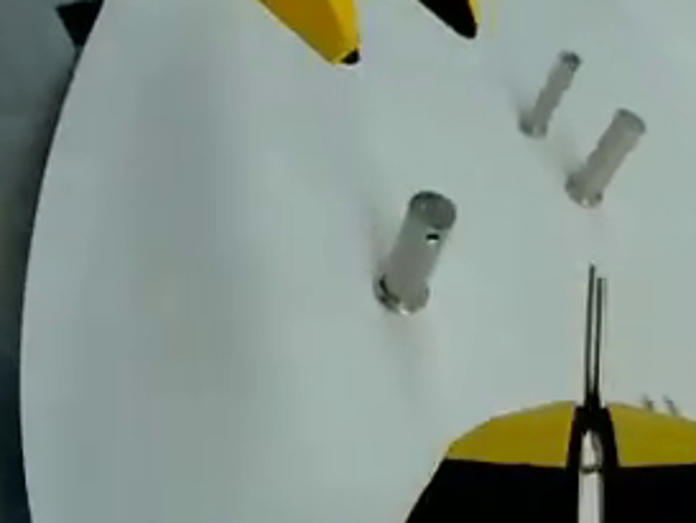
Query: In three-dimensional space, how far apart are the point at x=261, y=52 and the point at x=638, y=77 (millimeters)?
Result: 321 mm
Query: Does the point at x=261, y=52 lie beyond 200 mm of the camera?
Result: Yes
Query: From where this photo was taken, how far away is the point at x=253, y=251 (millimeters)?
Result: 262 mm
